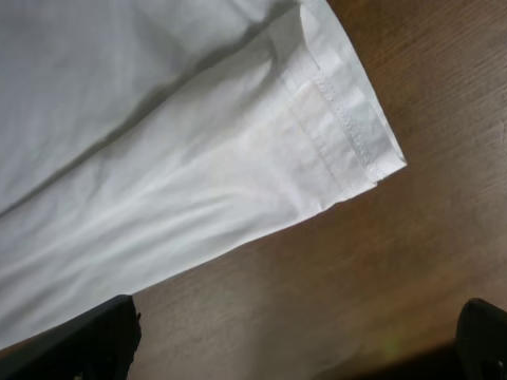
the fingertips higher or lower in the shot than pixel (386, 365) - higher
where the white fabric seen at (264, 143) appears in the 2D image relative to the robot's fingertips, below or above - above
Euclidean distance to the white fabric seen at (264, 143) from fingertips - 14.8 cm
